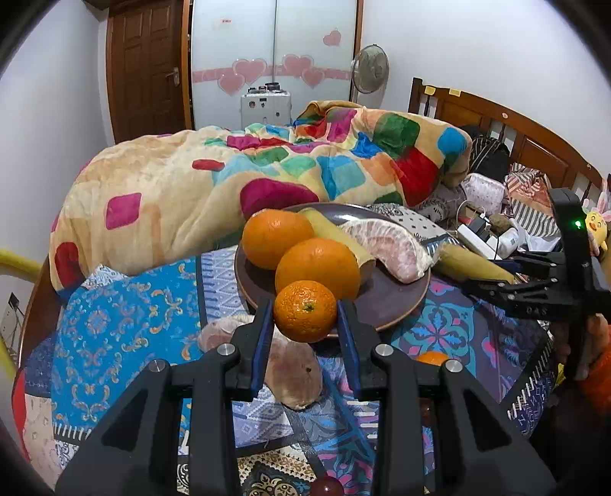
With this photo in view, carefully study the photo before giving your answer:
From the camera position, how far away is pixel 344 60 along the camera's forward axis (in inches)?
64.42

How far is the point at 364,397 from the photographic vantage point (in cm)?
6.5

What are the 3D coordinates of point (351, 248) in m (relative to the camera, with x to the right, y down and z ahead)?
(0.040, 0.002, 0.206)

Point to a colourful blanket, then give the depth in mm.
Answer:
[229,179], 409 mm

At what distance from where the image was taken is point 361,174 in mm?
543

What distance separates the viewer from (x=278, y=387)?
0.138 m

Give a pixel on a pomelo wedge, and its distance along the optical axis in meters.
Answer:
[386,248], 0.228 meters

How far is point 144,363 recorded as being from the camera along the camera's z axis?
0.471 ft

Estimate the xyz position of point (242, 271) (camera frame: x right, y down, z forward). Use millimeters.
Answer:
(-59, 24, 213)

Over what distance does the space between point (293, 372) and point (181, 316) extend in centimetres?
11.9

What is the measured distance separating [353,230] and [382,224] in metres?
0.033

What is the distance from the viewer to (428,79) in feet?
3.766

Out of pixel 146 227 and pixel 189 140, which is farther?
pixel 189 140

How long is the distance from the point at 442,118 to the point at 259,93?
4.151 ft

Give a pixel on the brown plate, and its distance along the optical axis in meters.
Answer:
(390, 297), 0.197 meters

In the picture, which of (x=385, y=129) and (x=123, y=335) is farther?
(x=385, y=129)

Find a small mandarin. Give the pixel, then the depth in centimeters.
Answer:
(304,311), 11.0 centimeters

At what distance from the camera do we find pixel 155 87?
5.150ft

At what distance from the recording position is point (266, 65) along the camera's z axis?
148.7 cm

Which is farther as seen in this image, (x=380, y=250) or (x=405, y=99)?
(x=405, y=99)

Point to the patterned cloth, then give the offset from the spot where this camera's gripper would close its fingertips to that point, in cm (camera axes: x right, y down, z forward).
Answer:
(115, 324), offset (-19.2, 4.4, 3.7)

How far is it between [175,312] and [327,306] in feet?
0.515
